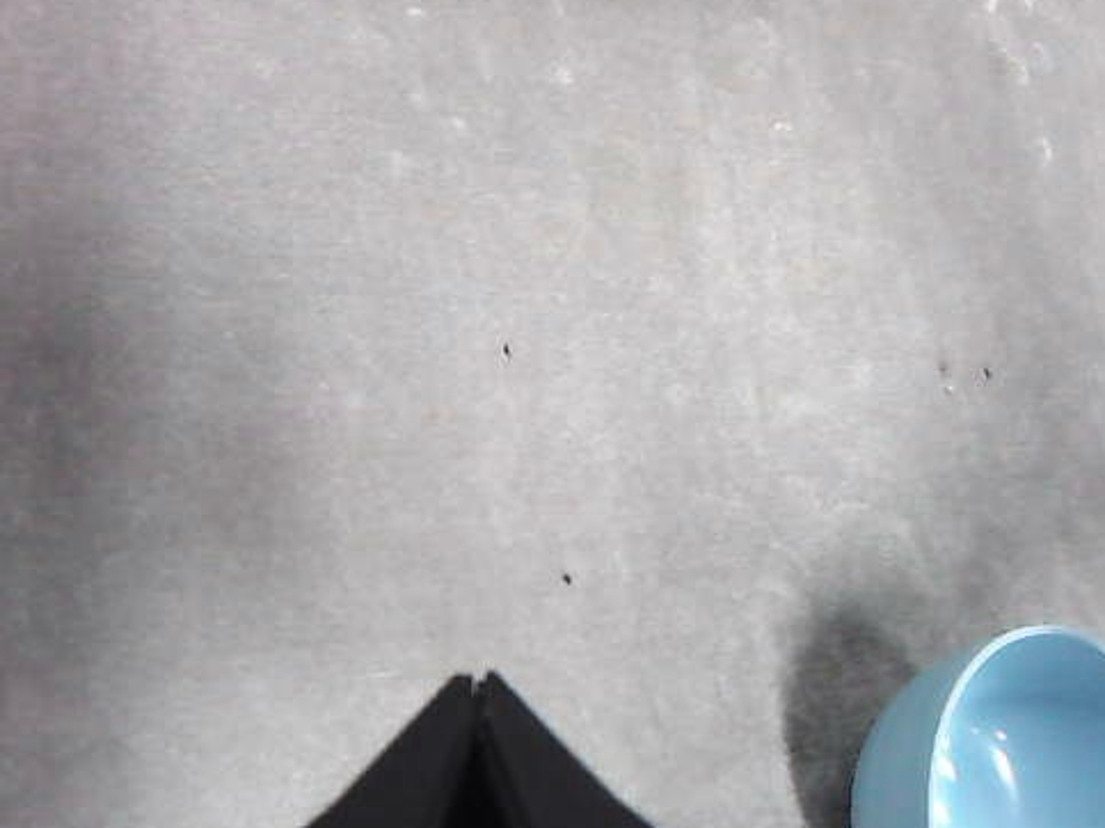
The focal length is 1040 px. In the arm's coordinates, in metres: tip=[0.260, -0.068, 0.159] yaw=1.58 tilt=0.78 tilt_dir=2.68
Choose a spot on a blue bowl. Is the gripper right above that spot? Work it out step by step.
Blue bowl: pixel (1030, 797)
Spot straight below the gripper: (226, 801)
Gap right in the image ≈ 0.266 m
Gap up in the image ≈ 0.005 m
Image right, in the arm's axes = (cos(yaw), sin(yaw)) = (cos(1.58), sin(1.58)) = (-0.009, 1.000)
Image up, in the arm's axes = (-sin(yaw), cos(yaw)) = (-1.000, -0.009)
Move = gap right × image right + gap up × image up = 0.266 × (-0.009, 1.000) + 0.005 × (-1.000, -0.009) = (-0.007, 0.266) m
New position = tip + move = (0.260, -0.068) + (-0.007, 0.266) = (0.253, 0.198) m
Distance to move = √((-0.007)² + 0.266²) = 0.266 m
Lined up (within 0.02 m)? 0.266 ≥ 0.02, so no
